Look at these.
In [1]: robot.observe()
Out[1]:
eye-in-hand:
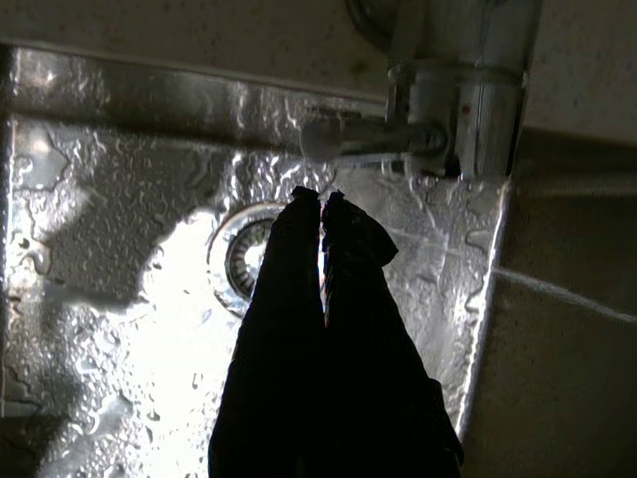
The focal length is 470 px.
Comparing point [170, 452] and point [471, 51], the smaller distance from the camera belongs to point [471, 51].
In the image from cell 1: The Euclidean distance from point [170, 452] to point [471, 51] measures 0.438 metres.
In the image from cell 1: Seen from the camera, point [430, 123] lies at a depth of 0.169 metres.
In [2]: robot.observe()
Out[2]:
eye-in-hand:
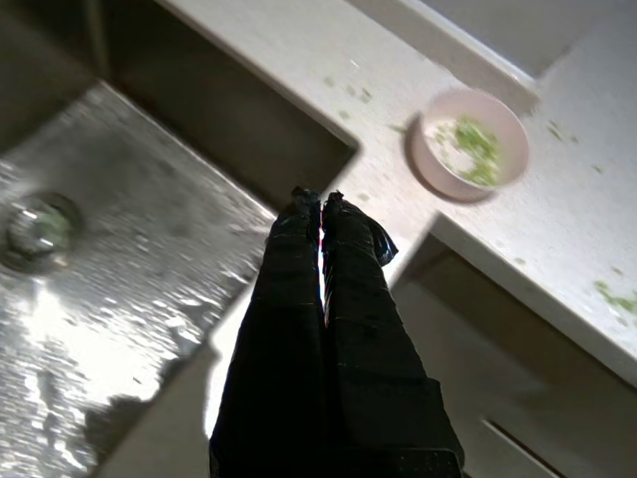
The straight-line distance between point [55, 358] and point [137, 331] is 0.101 metres.
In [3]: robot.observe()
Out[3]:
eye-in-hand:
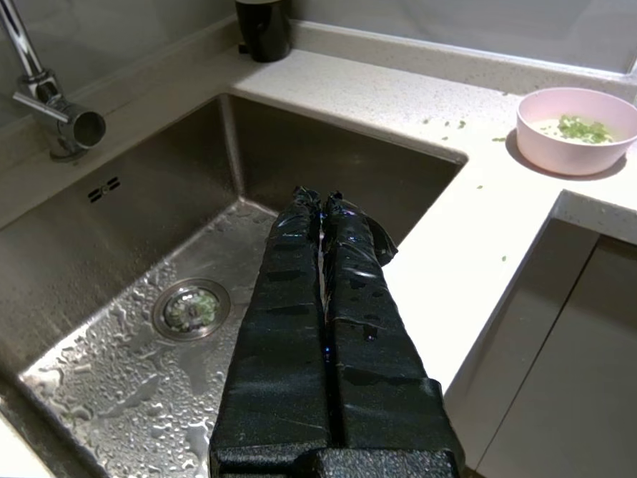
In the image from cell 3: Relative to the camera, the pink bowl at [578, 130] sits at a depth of 0.553 metres.
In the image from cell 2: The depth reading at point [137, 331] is 0.569 metres.
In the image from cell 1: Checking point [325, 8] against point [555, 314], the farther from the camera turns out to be point [555, 314].
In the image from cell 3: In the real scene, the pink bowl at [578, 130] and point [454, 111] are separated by 0.142 metres, point to point.
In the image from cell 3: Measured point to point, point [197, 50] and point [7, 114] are 0.328 metres apart.
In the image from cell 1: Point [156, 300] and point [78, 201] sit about 0.113 metres from each other.
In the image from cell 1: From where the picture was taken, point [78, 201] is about 0.394 metres away.
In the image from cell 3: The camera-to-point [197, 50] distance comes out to 0.768 metres.
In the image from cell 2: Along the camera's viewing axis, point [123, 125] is 0.656 metres out.
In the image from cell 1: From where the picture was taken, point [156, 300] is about 0.422 metres away.
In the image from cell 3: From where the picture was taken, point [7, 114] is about 0.553 metres away.
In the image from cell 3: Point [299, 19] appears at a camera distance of 0.769 metres.
